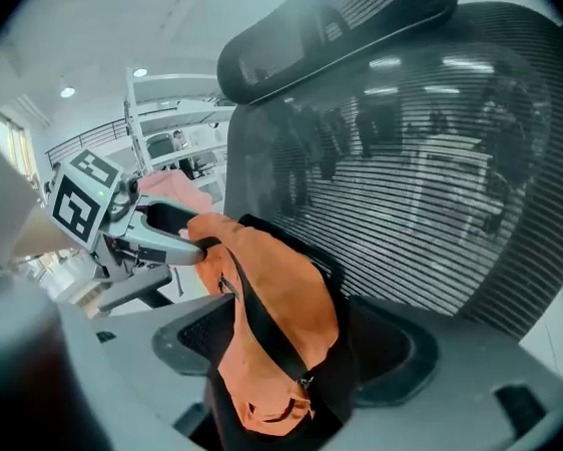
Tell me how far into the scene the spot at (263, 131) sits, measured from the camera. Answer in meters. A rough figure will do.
Its depth is about 0.25 meters.
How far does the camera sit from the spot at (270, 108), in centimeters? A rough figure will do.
Its depth is about 22 centimeters.
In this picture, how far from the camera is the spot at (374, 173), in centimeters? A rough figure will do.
Its depth is about 13 centimeters.
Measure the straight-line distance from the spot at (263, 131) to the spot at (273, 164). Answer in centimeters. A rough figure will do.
7 centimeters or so.
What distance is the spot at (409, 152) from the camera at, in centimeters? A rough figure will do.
Roughly 10 centimeters.
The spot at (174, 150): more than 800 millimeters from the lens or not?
yes
